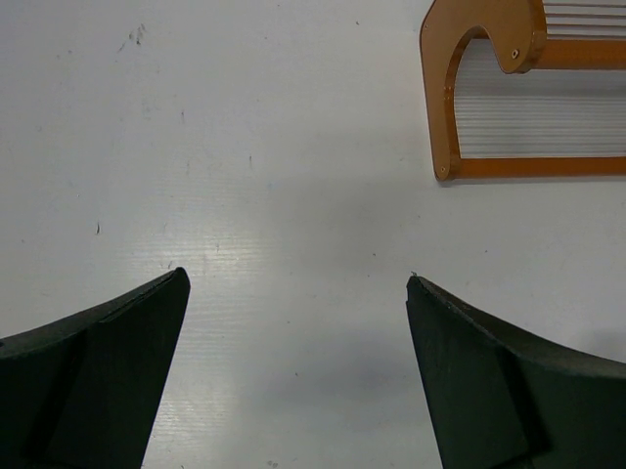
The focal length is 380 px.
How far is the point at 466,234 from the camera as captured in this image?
1.348 ft

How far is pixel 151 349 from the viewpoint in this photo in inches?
4.58

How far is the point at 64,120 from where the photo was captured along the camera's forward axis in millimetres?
389

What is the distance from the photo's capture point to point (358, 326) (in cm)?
38.4

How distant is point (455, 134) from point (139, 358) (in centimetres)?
36.8

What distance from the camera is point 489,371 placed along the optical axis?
8.0 centimetres

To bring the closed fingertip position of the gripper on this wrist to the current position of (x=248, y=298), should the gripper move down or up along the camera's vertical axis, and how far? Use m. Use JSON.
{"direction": "down", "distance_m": 0.043}

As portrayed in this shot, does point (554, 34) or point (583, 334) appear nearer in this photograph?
point (554, 34)

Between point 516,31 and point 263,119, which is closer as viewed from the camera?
point 516,31

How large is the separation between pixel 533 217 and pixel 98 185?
1.521ft

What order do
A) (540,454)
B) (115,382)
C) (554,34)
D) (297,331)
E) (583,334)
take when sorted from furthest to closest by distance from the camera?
(583,334), (297,331), (554,34), (115,382), (540,454)

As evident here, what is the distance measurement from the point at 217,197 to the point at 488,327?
33.6cm

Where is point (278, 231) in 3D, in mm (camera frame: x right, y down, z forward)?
(-34, -6, 392)

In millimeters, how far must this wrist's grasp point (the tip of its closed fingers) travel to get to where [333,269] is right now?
244

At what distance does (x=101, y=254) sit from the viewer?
1.220 ft

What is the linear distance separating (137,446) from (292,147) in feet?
1.113

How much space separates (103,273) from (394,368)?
11.87 inches

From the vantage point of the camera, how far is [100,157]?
38.7cm

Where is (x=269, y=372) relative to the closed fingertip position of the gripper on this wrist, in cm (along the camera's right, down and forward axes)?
(-3.5, 11.4, 22.0)

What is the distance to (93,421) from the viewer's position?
87 millimetres

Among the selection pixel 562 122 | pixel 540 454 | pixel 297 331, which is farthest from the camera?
pixel 562 122

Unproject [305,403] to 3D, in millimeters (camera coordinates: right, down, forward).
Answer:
(-6, 160, 368)

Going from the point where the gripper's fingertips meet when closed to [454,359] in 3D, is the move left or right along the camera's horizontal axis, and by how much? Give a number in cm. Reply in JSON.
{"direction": "right", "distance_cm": 4.3}

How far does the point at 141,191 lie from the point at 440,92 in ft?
1.061

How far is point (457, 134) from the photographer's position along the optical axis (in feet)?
1.273

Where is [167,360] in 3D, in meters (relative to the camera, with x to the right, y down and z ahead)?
(-0.050, 0.042, 0.131)
